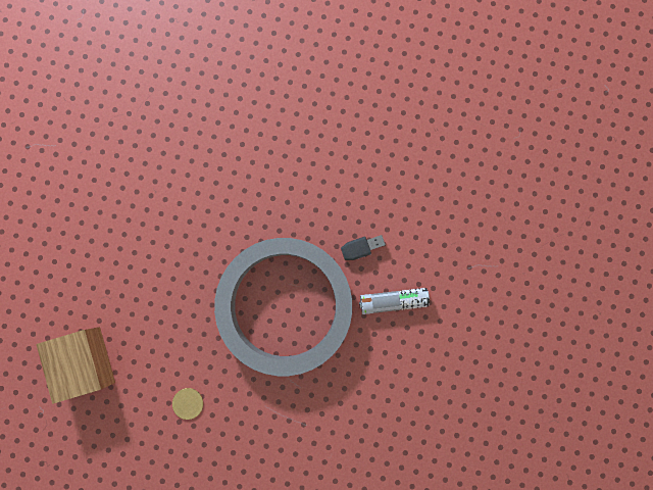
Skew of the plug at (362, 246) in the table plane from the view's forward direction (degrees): 67 deg
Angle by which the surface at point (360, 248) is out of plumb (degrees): 89 deg
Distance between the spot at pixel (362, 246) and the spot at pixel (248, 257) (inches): 3.3in
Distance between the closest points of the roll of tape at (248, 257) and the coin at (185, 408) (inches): 1.6in
